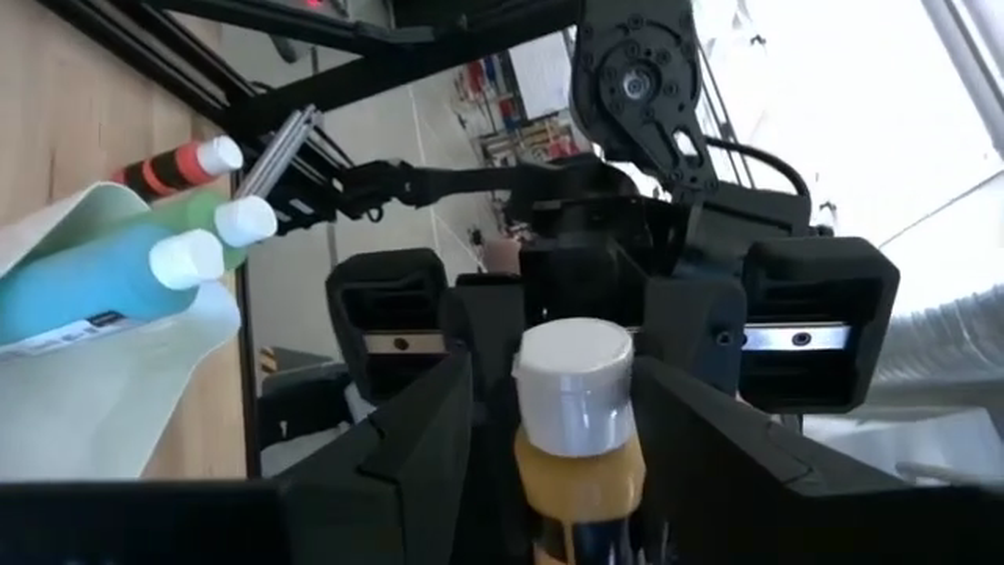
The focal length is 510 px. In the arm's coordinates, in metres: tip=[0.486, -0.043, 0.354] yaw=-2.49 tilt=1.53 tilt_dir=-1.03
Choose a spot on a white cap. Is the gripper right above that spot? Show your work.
White cap: at (576, 350)
Spot straight below the gripper: (526, 384)
Offset right in the image ≈ -0.004 m
Offset up in the image ≈ 0.002 m
Image right, in the arm's axes = (cos(yaw), sin(yaw)) = (cos(-2.49), sin(-2.49)) = (-0.795, -0.606)
Image up, in the arm's axes = (-sin(yaw), cos(yaw)) = (0.606, -0.795)
Move = offset right * image right + offset up * image up = -0.004 * (-0.795, -0.606) + 0.002 * (0.606, -0.795) = (0.004, 0.001) m
Target = tip + move = (0.486, -0.043) + (0.004, 0.001) = (0.490, -0.042) m
Distance to move = sqrt(0.004^2 + 0.001^2) = 0.004 m
Lined up (within 0.02 m)? 0.004 < 0.02, so yes
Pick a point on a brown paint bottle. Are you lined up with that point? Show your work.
Brown paint bottle: at (581, 462)
Spot straight below the gripper: (526, 384)
Offset right in the image ≈ 0.016 m
Offset up in the image ≈ -0.010 m
Image right, in the arm's axes = (cos(yaw), sin(yaw)) = (cos(-2.49), sin(-2.49)) = (-0.795, -0.606)
Image up, in the arm's axes = (-sin(yaw), cos(yaw)) = (0.606, -0.795)
Move = offset right * image right + offset up * image up = 0.016 * (-0.795, -0.606) + (-0.010) * (0.606, -0.795) = (-0.019, -0.002) m
Target = tip + move = (0.486, -0.043) + (-0.019, -0.002) = (0.467, -0.045) m
Distance to move = sqrt((-0.019)^2 + (-0.002)^2) = 0.019 m
Lined up (within 0.02 m)? 0.019 < 0.02, so yes
